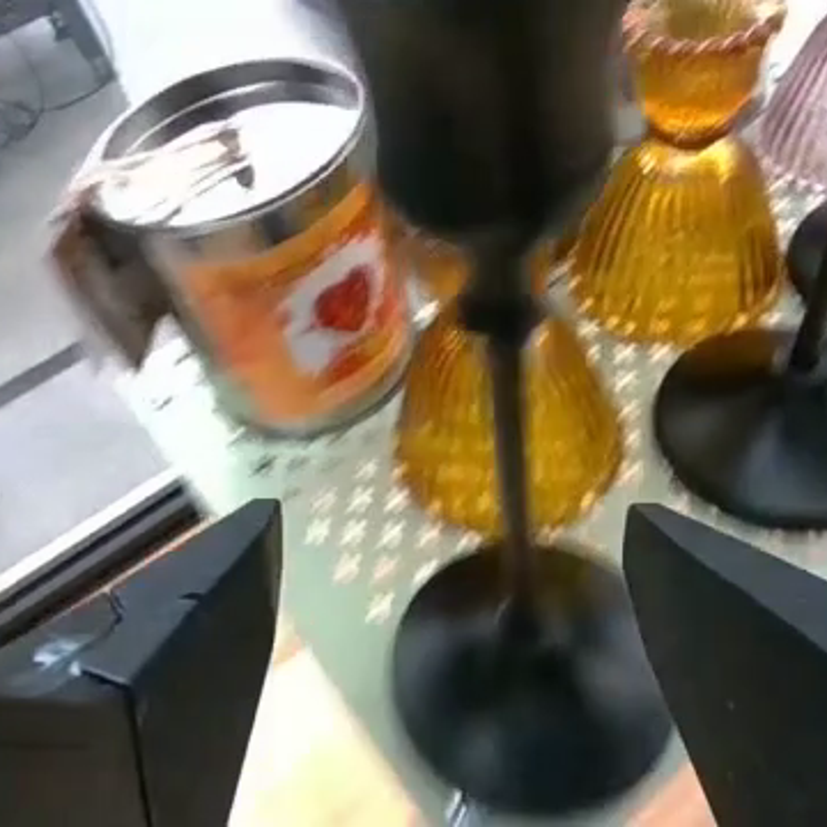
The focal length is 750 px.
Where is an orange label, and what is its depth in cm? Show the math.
Position in the image: (299, 308)
Opposite edges: (217, 362), (400, 275)
Apparent size = √((400 − 217)² + (362 − 275)²) = 203 px
True size ≈ 6.0 cm
Depth = focal length × true size / apparent size = 750 × 6.0 / 203 = 22.2 cm
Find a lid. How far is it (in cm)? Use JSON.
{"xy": [237, 136], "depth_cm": 20.6}
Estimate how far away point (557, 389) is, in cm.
19.2
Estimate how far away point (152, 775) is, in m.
0.063
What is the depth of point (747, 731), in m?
0.076
